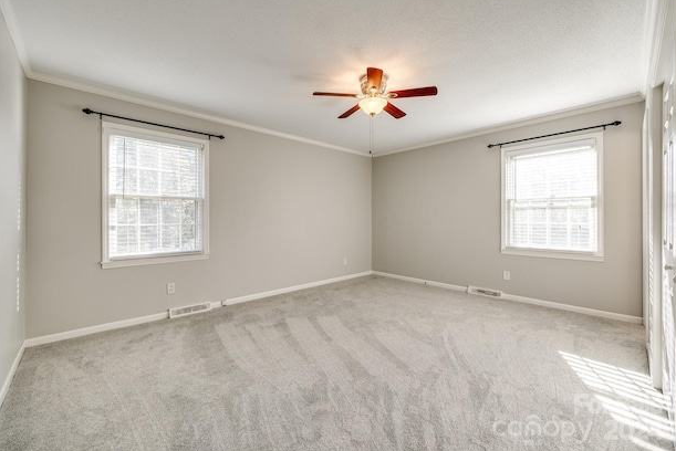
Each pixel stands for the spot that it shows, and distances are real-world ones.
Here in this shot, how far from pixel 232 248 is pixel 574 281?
14.5ft

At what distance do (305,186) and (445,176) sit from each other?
2.31 meters

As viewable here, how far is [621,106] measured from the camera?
3.45 metres

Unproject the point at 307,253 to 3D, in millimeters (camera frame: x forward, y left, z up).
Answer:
(5096, 528, -473)

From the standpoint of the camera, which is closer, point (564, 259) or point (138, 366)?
point (138, 366)

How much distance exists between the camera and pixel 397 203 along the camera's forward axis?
5696mm

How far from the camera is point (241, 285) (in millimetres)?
4252

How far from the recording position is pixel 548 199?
3991 mm

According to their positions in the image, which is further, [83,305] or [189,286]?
[189,286]

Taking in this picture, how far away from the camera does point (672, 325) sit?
1.57 m

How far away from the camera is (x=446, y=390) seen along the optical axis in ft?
6.79

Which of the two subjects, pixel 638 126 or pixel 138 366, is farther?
pixel 638 126

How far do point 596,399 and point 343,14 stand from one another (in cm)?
300

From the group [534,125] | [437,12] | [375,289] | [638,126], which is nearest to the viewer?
[437,12]

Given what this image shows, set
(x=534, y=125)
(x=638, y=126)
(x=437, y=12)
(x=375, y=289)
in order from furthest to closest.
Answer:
(x=375, y=289) > (x=534, y=125) > (x=638, y=126) > (x=437, y=12)

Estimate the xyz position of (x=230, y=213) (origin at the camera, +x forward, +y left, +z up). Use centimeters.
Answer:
(413, 148, 16)

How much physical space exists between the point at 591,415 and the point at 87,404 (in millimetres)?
3107

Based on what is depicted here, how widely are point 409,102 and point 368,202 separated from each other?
2885 millimetres

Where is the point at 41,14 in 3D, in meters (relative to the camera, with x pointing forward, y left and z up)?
(1.97, 1.98, 1.40)

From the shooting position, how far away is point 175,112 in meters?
3.60

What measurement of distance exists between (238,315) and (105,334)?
51.2 inches

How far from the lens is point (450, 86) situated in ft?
9.93

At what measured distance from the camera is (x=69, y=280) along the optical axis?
2945 millimetres
